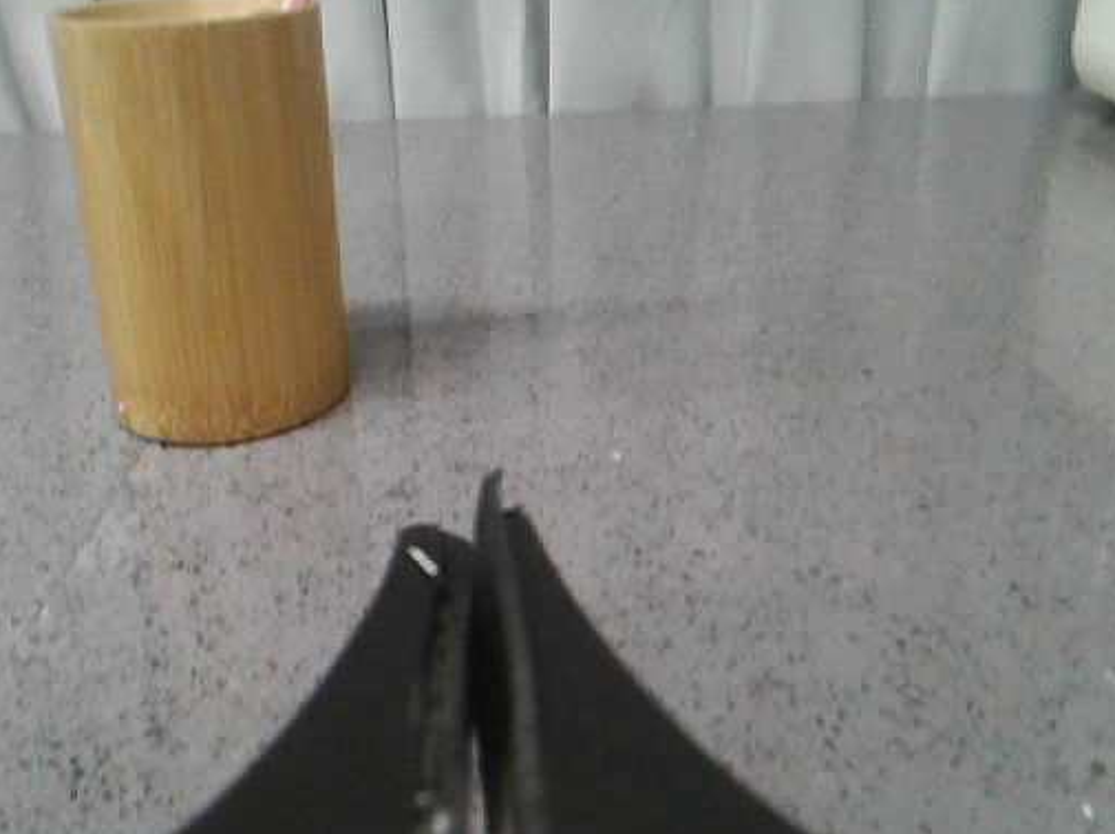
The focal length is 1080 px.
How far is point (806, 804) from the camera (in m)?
0.206
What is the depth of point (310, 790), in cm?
6.8
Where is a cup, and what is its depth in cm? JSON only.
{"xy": [193, 89], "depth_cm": 30.5}
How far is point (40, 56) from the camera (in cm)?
76.5
